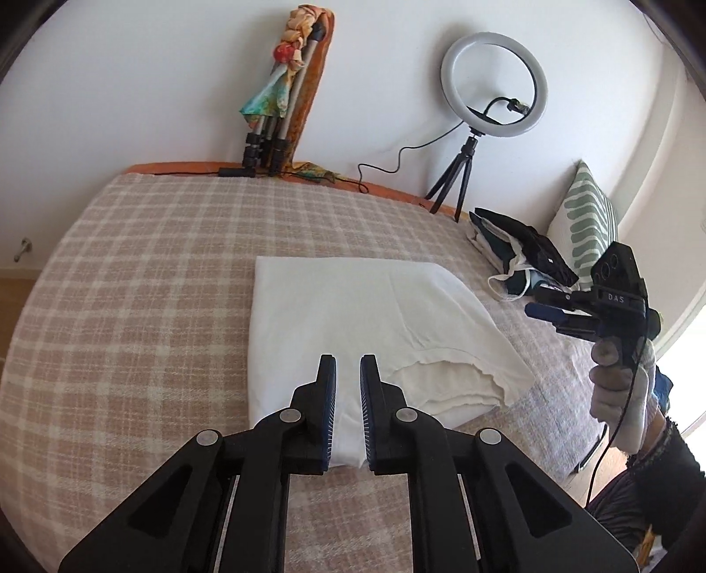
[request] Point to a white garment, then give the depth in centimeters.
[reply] <353, 309>, 24 cm
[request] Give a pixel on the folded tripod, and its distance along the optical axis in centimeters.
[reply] <273, 123>, 39 cm
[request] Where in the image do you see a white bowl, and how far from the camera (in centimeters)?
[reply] Not in this picture.
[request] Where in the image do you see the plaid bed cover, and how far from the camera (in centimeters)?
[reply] <133, 286>, 20 cm
